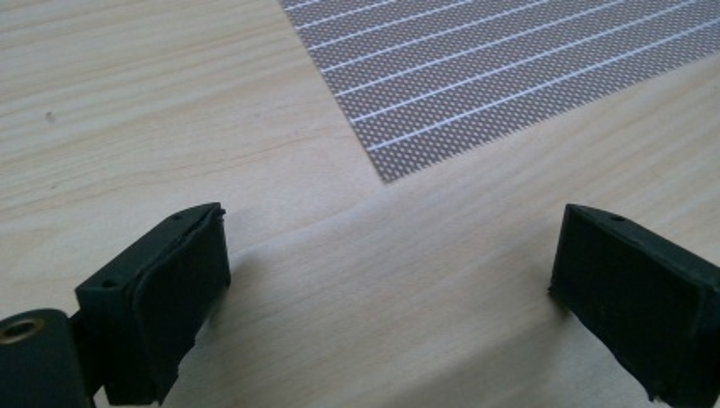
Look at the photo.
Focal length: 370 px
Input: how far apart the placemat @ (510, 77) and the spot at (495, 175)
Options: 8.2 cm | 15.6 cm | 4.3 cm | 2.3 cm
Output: 4.3 cm
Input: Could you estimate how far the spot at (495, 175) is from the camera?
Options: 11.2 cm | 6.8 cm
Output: 11.2 cm
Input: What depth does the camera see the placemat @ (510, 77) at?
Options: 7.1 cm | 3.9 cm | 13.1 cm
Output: 13.1 cm
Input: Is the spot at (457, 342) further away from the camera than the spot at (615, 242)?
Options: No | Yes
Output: Yes
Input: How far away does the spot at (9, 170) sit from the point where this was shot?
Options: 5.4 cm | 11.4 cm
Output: 11.4 cm
